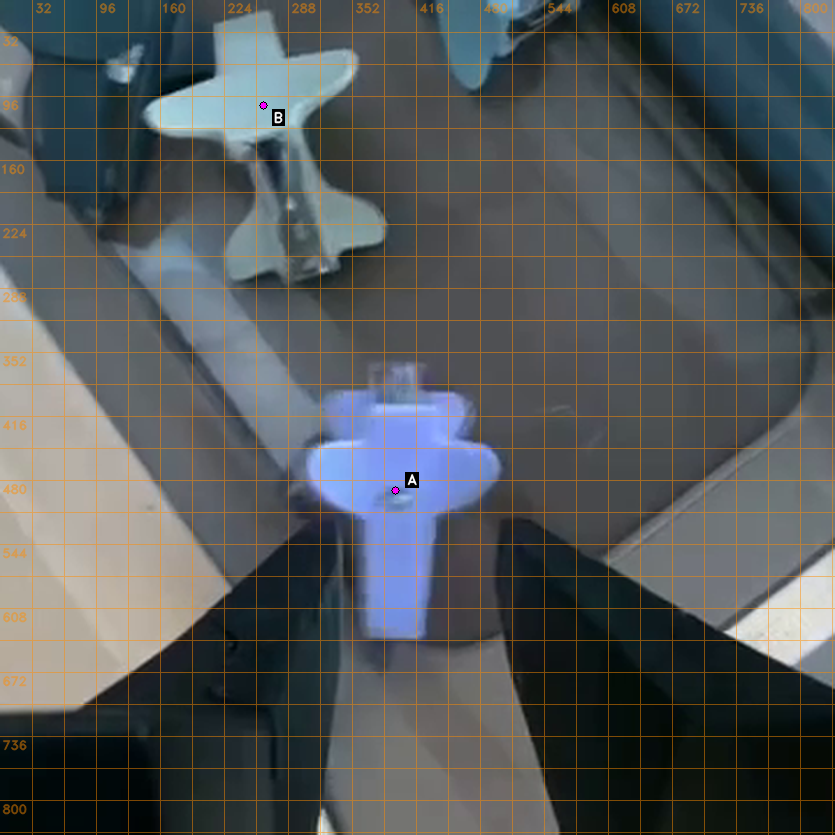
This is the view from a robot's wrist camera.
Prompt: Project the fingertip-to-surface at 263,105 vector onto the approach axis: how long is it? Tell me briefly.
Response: Roughly 5 centimeters.

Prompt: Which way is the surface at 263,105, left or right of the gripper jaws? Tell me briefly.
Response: Left, that's it.

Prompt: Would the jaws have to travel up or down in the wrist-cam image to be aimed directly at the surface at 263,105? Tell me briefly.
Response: The gripper should go up.

